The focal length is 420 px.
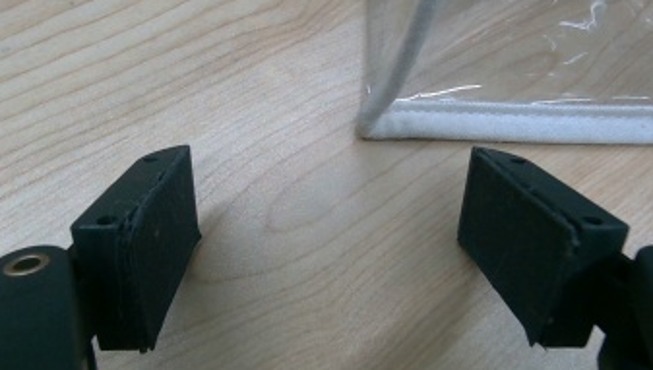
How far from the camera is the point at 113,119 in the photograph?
11.6cm

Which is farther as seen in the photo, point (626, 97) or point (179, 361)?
point (626, 97)

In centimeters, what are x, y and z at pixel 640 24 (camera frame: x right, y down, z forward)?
(10.5, -5.4, 14.5)

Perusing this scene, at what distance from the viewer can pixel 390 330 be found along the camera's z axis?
0.096 m

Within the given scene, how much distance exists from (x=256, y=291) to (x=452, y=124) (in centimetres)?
6.9

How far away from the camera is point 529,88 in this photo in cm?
13.0

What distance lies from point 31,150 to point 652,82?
0.183 meters

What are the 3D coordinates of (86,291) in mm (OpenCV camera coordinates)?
(-38, 17, 65)

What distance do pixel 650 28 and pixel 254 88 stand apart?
132 mm

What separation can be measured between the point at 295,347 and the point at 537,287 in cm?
5.1

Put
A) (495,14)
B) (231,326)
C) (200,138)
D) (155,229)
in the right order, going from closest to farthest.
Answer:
(155,229), (231,326), (200,138), (495,14)

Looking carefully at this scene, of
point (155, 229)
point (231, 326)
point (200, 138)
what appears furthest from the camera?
point (200, 138)

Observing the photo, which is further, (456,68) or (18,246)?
(456,68)

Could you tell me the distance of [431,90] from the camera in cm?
12.7

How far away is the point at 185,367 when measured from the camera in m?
0.090

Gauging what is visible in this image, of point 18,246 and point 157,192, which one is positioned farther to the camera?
point 18,246

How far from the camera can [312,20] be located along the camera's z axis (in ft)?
0.448

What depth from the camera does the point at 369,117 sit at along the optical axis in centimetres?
11.5

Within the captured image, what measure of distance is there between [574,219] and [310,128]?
71 millimetres

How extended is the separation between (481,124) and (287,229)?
0.061 m

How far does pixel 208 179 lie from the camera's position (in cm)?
11.0

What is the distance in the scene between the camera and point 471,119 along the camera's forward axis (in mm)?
118

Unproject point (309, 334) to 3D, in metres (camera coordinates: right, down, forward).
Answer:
(-0.004, 0.034, 0.095)
